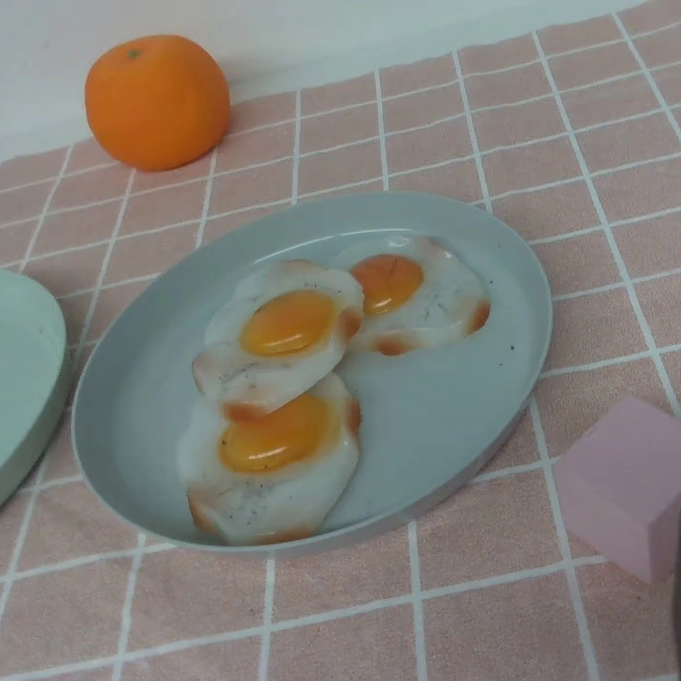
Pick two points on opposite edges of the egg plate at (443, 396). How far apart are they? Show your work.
True span ≈ 18.0 cm
Edges: (89, 482), (545, 272)
Span in pixels = √((545 − 89)² + (482 − 272)²) = 502 px
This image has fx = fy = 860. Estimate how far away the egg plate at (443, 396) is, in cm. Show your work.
Depth = focal length × true span / span in pixels = 860 × 18.0 / 502 = 30.8 cm
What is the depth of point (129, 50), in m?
0.451
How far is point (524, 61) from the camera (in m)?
0.479
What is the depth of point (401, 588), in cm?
26.0
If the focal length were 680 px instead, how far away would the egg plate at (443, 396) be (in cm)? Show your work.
Depth = focal length × true span / span in pixels = 680 × 18.0 / 502 = 24.4 cm
